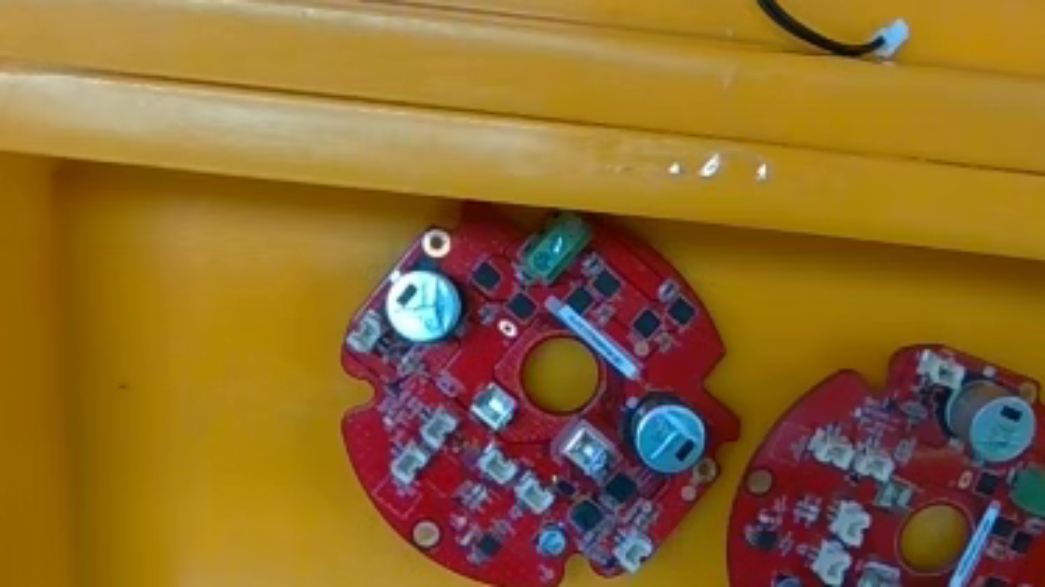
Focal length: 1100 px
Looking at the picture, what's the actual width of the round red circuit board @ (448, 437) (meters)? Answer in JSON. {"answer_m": 0.090}
